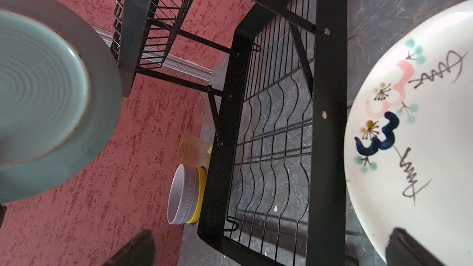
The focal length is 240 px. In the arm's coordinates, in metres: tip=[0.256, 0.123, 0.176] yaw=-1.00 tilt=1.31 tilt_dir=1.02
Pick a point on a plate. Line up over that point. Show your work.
Plate: at (27, 81)
Going straight down, the gripper lands at: (451, 257)
Error right in the image ≈ -0.172 m
Error up in the image ≈ 0.134 m
Image right, in the arm's axes = (cos(yaw), sin(yaw)) = (cos(-1.00), sin(-1.00)) = (0.540, -0.841)
Image up, in the arm's axes = (-sin(yaw), cos(yaw)) = (0.841, 0.540)
Move = error right * image right + error up * image up = -0.172 * (0.540, -0.841) + 0.134 * (0.841, 0.540) = (0.020, 0.217) m
New position = tip + move = (0.256, 0.123) + (0.020, 0.217) = (0.276, 0.340) m
Length of the move = sqrt(0.020^2 + 0.217^2) = 0.218 m
Lined up before the move (within 0.02 m)? 0.218 >= 0.02, so no
